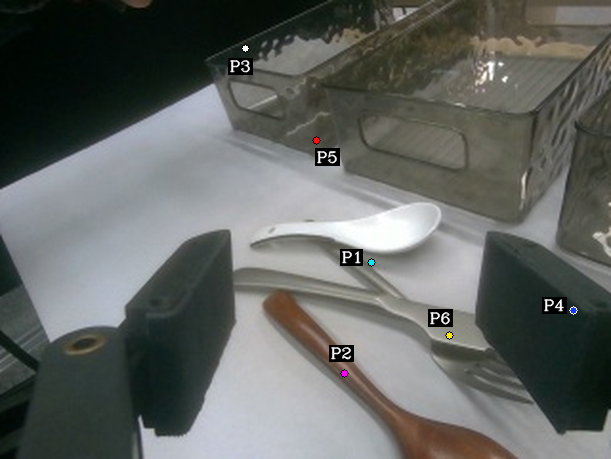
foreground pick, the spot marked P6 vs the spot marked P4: the spot marked P4
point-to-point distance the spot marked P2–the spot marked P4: 6 inches
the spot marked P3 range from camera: 18 inches
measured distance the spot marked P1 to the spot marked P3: 12 inches
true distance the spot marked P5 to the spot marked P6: 9 inches
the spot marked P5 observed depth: 14 inches
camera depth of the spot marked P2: 8 inches
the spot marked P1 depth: 10 inches
